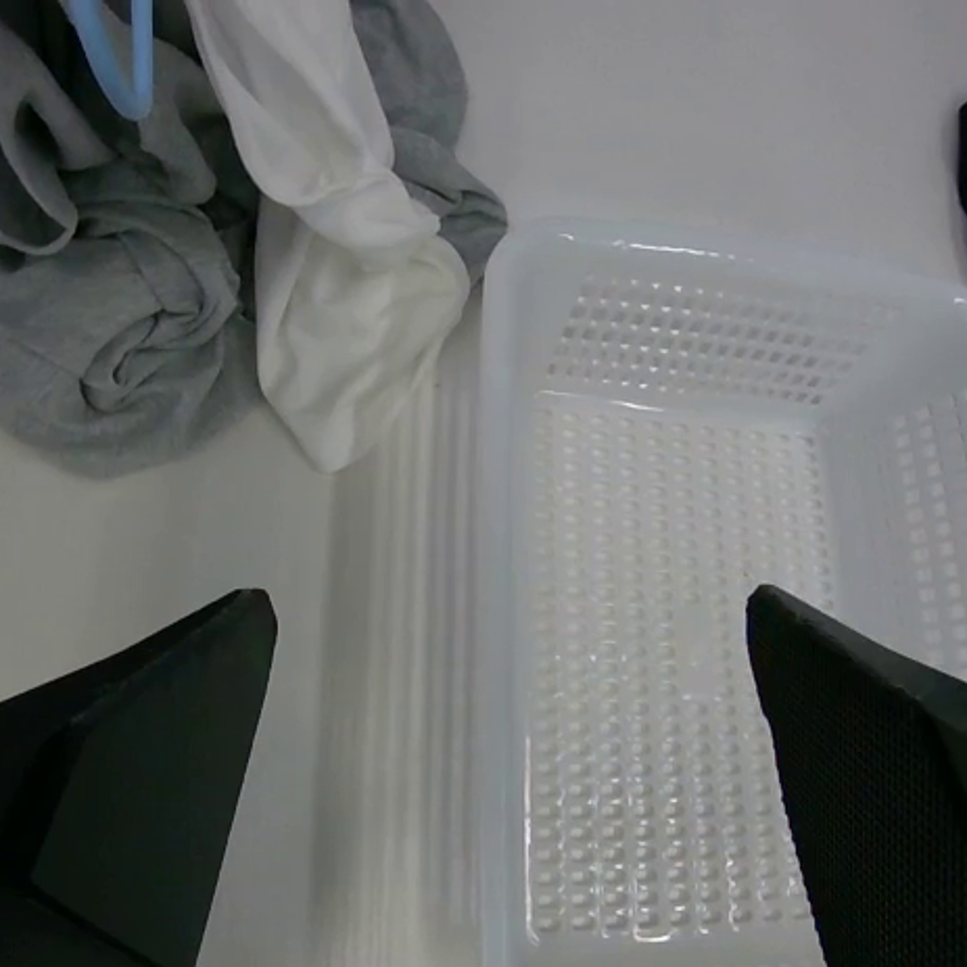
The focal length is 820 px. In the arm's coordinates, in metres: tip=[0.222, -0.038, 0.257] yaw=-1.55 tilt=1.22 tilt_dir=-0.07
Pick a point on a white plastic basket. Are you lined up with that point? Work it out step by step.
White plastic basket: at (725, 416)
Where the gripper would land if it went straight down: (379, 719)
Offset right in the picture ≈ 0.184 m
Offset up in the picture ≈ 0.168 m
Picture right, in the arm's axes = (cos(yaw), sin(yaw)) = (cos(-1.55), sin(-1.55)) = (0.021, -1.000)
Picture up, in the arm's axes = (-sin(yaw), cos(yaw)) = (1.000, 0.021)
Move = offset right × picture right + offset up × picture up = 0.184 × (0.021, -1.000) + 0.168 × (1.000, 0.021) = (0.172, -0.180) m
Goal = tip + move = (0.222, -0.038) + (0.172, -0.180) = (0.394, -0.218) m
Distance to move = √(0.172² + (-0.180)²) = 0.249 m
Lined up (within 0.02 m)? 0.249 ≥ 0.02, so no
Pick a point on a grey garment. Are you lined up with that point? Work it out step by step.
Grey garment: at (103, 335)
Where the gripper would land if it went straight down: (379, 719)
Offset right in the picture ≈ -0.131 m
Offset up in the picture ≈ 0.150 m
Picture right, in the arm's axes = (cos(yaw), sin(yaw)) = (cos(-1.55), sin(-1.55)) = (0.021, -1.000)
Picture up, in the arm's axes = (-sin(yaw), cos(yaw)) = (1.000, 0.021)
Move = offset right × picture right + offset up × picture up = -0.131 × (0.021, -1.000) + 0.150 × (1.000, 0.021) = (0.147, 0.134) m
Goal = tip + move = (0.222, -0.038) + (0.147, 0.134) = (0.369, 0.096) m
Distance to move = √(0.147² + 0.134²) = 0.199 m
Lined up (within 0.02 m)? 0.199 ≥ 0.02, so no
